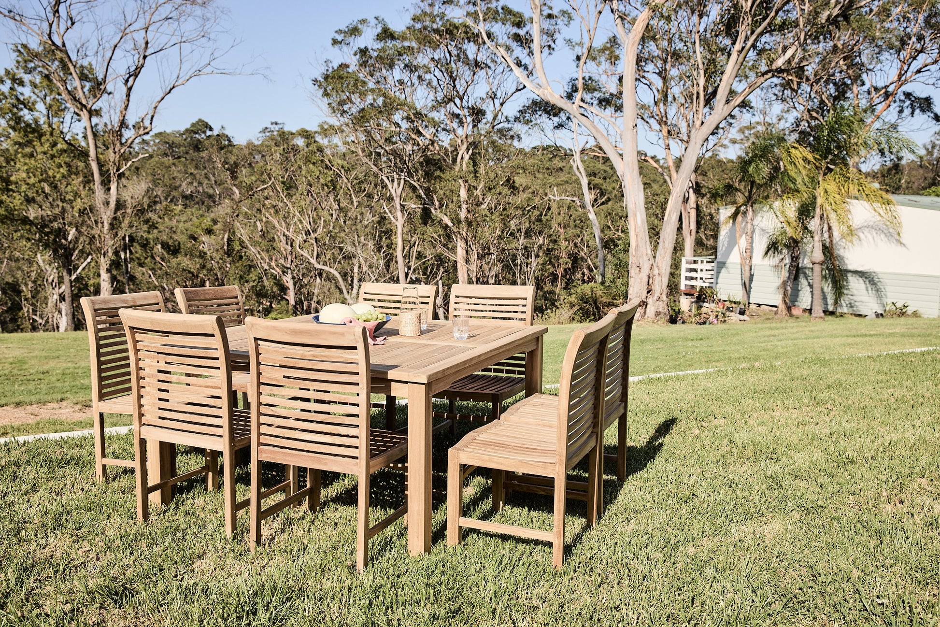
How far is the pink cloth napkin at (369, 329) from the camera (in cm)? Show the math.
Edge pixels: (342, 319), (384, 344)
Actual size ~ 28.4 cm
Size in the image = sqrt((384 - 342)**2 + (344 - 319)**2) = 49 px
Focal length ~ 660 px
Depth = focal length * actual size / size in the image = 660 * 28.4 / 49 = 382.5 cm
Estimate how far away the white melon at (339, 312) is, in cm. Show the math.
Edge pixels: (319, 312), (354, 314)
Actual size ~ 20.4 cm
Size in the image = sqrt((354 - 319)**2 + (314 - 312)**2) = 35 px
Depth = focal length * actual size / size in the image = 660 * 20.4 / 35 = 384.7 cm
